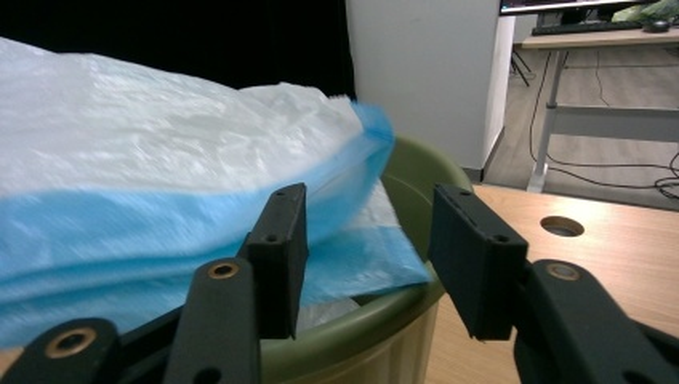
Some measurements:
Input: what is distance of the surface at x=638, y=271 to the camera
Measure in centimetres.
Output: Relative to the camera, the surface at x=638, y=271 sits at a depth of 37.2 centimetres.
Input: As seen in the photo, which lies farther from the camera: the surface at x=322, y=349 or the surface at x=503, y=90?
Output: Between the surface at x=322, y=349 and the surface at x=503, y=90, the greater distance from the camera belongs to the surface at x=503, y=90.
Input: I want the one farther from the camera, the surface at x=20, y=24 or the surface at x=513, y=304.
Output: Looking at the surface at x=20, y=24 and the surface at x=513, y=304, the one further back is the surface at x=20, y=24.
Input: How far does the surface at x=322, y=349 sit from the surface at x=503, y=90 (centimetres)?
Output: The surface at x=322, y=349 lies at a distance from the surface at x=503, y=90 of about 237.8 centimetres.
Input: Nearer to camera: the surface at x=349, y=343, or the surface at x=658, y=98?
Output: Between the surface at x=349, y=343 and the surface at x=658, y=98, the lens is nearest to the surface at x=349, y=343.
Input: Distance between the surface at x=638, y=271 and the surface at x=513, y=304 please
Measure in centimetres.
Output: From the surface at x=638, y=271 to the surface at x=513, y=304 it is 41.9 centimetres.
